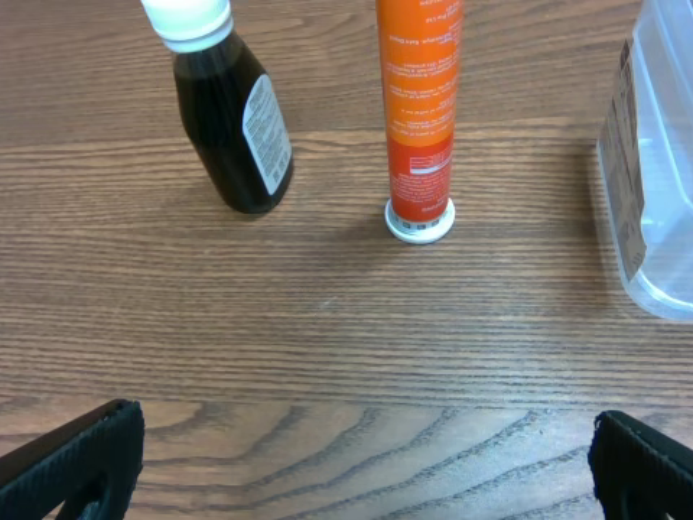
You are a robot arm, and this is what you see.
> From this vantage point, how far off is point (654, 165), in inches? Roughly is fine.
6 in.
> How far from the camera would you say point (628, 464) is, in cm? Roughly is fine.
8 cm.
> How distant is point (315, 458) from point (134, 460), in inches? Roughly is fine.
4 in.
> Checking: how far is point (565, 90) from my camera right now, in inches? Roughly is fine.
11 in.
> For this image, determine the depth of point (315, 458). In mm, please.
182 mm.
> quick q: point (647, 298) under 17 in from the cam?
Yep.
